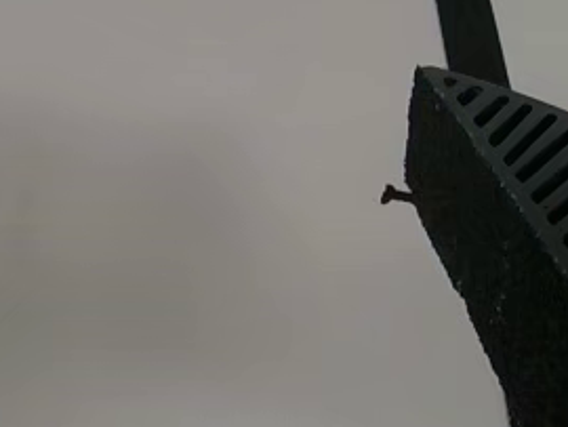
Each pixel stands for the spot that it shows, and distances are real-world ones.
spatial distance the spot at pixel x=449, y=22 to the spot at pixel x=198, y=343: 0.177 meters
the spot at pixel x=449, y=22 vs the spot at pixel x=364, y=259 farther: the spot at pixel x=449, y=22
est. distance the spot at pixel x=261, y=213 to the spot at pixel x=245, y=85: 0.058 meters
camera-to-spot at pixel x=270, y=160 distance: 0.311 meters
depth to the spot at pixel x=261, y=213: 0.300 meters
